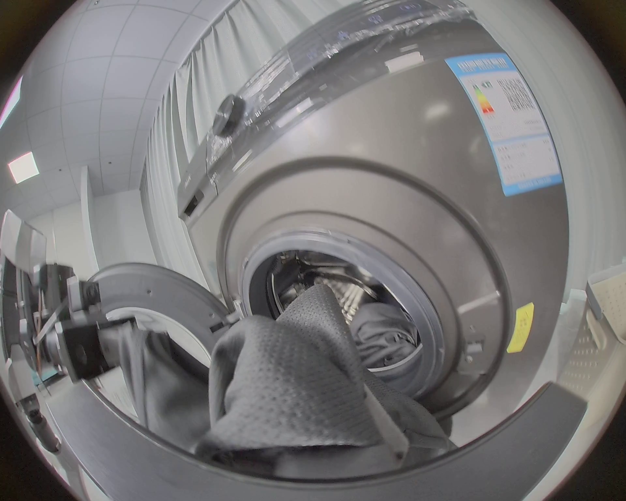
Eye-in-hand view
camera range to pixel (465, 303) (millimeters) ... 122
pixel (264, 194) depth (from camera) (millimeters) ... 207
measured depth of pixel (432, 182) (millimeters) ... 110
